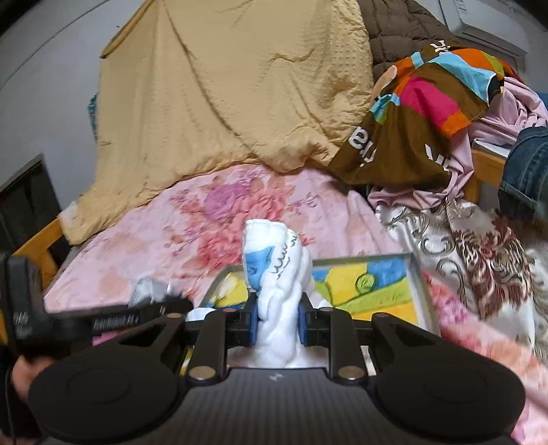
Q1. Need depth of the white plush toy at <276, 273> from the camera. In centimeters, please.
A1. roughly 13.9cm

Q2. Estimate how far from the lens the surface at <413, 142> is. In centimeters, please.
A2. roughly 43.2cm

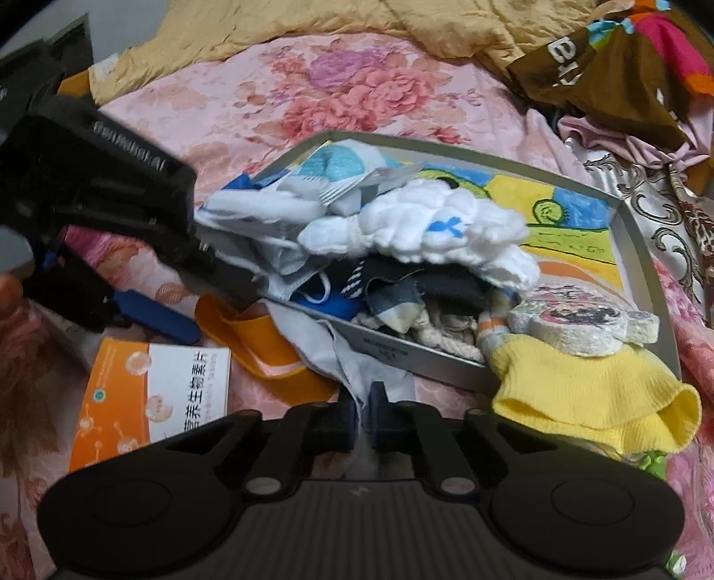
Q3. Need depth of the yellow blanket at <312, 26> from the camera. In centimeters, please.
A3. roughly 48.0cm

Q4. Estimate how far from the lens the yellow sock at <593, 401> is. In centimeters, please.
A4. roughly 10.0cm

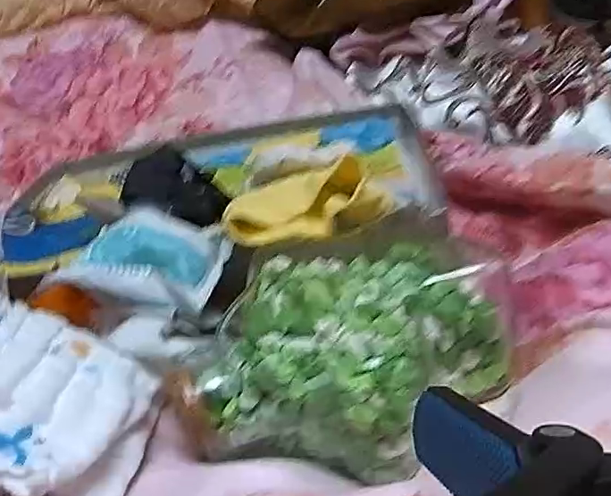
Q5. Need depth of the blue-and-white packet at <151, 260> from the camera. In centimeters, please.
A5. roughly 34.7cm

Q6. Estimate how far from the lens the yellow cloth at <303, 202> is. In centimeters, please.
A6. roughly 36.7cm

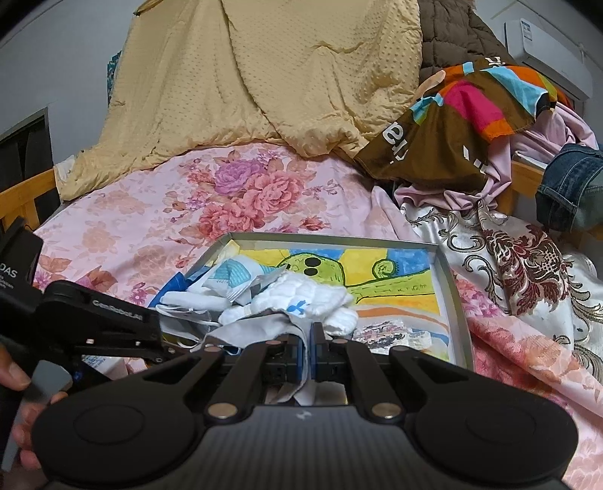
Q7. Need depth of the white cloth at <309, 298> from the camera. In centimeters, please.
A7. roughly 24.3cm

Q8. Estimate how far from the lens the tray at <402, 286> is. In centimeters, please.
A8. roughly 37.1cm

